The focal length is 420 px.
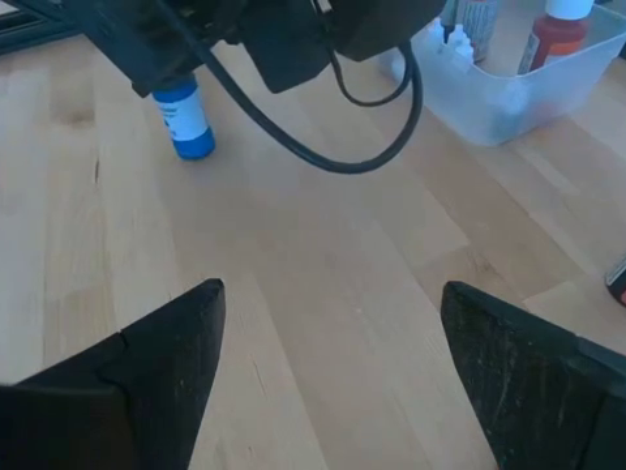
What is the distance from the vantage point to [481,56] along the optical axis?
0.406 meters

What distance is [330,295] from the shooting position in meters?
0.266

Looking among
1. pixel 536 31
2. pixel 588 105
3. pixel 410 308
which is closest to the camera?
pixel 410 308

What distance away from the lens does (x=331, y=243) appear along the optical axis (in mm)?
291

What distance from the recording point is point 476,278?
26.6 centimetres

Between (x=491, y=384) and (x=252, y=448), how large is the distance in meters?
0.165

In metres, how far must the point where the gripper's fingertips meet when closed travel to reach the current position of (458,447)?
0.147

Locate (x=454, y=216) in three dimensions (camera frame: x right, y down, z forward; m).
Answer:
(0.099, -0.013, 0.297)

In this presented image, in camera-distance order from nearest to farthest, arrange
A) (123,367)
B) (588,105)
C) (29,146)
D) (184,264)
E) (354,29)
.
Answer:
1. (123,367)
2. (354,29)
3. (184,264)
4. (588,105)
5. (29,146)

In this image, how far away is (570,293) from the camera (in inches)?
10.04

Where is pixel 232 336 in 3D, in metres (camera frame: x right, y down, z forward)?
(-0.049, 0.061, 0.254)

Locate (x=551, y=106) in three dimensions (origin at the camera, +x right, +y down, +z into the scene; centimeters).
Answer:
(18.7, -10.1, 33.4)

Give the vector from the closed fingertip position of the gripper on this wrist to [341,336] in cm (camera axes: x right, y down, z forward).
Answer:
(1.0, 4.2, 13.9)

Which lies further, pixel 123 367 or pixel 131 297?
pixel 131 297

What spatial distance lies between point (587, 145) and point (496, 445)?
0.322m

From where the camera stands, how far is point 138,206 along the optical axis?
1.071 feet

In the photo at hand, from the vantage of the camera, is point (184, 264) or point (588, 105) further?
point (588, 105)

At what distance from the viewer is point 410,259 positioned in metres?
0.278

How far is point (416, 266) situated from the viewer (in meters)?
0.274

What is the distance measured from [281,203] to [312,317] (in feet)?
0.326

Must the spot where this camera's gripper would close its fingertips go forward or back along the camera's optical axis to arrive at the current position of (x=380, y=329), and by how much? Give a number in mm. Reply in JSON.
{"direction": "forward", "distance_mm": 140}

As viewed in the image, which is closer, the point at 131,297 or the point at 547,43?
the point at 131,297

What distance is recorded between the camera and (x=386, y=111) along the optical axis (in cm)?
37.5

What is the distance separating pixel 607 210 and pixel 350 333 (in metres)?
0.198

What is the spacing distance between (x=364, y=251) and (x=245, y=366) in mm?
107

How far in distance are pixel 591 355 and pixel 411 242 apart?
22.0cm

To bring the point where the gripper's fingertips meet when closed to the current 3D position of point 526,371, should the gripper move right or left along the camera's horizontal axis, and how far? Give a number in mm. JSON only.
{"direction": "right", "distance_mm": 31}
